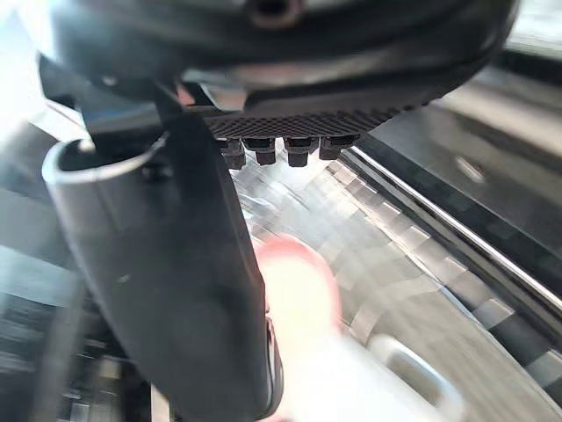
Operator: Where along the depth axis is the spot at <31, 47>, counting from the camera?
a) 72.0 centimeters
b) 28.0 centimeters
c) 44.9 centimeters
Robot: a
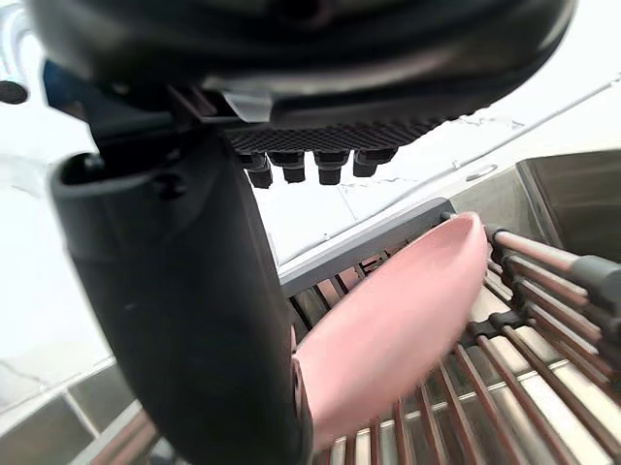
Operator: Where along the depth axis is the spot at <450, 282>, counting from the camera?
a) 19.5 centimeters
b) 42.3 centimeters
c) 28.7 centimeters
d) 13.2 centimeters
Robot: d
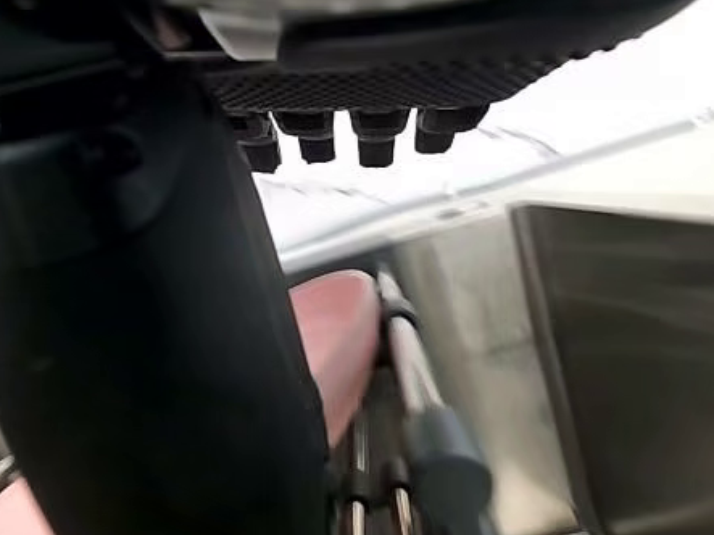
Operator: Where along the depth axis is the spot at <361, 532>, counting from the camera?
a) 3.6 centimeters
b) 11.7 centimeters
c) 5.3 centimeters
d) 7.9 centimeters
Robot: d
